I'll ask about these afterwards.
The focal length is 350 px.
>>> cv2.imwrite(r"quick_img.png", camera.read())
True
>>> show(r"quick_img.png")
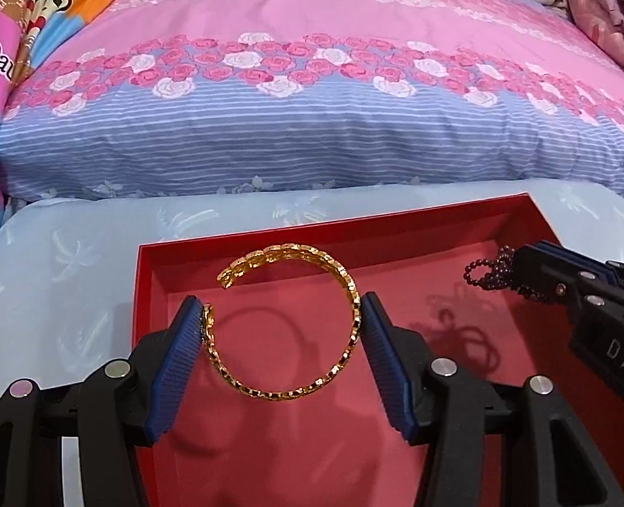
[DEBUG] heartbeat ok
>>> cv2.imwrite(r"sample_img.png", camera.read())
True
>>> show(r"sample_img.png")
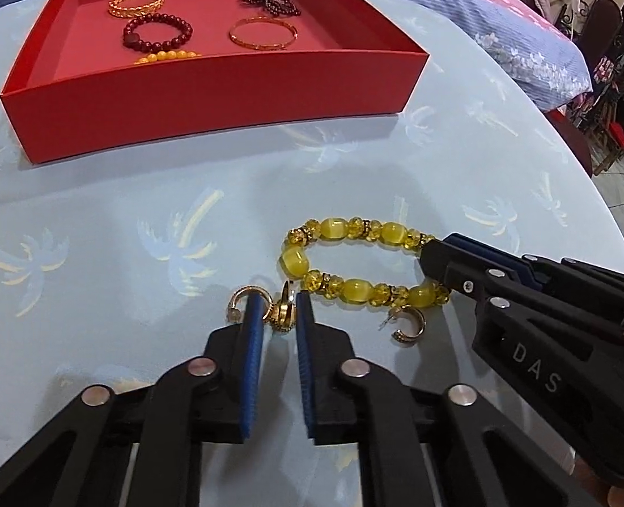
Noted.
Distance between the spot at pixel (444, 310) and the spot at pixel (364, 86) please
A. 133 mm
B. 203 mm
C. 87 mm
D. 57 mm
A

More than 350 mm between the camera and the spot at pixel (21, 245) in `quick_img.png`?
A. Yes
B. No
B

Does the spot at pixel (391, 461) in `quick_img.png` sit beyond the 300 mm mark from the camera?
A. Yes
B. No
B

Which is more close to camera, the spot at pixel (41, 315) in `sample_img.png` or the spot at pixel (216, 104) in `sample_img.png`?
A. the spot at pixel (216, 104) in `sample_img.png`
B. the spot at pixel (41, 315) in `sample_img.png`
B

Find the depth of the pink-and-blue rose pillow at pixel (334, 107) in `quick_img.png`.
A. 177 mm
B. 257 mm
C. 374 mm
B

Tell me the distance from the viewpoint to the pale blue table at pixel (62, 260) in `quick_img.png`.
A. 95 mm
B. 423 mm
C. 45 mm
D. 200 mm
D

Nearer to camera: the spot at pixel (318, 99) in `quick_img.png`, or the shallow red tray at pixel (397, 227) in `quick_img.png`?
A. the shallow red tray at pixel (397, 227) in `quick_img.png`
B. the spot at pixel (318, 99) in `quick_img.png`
A

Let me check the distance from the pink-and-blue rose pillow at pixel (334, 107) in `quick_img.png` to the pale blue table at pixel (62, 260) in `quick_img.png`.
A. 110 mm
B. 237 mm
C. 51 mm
B

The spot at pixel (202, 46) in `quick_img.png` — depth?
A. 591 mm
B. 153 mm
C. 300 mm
C

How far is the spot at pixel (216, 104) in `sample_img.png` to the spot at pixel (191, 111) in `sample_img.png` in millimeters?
13 mm.

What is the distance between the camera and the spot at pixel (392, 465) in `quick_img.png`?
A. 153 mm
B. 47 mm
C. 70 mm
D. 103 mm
A

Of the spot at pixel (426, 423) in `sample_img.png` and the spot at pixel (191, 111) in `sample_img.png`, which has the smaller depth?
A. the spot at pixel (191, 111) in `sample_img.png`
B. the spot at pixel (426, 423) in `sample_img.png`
B

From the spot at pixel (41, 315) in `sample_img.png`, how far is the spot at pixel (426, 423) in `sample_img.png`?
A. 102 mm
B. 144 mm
B

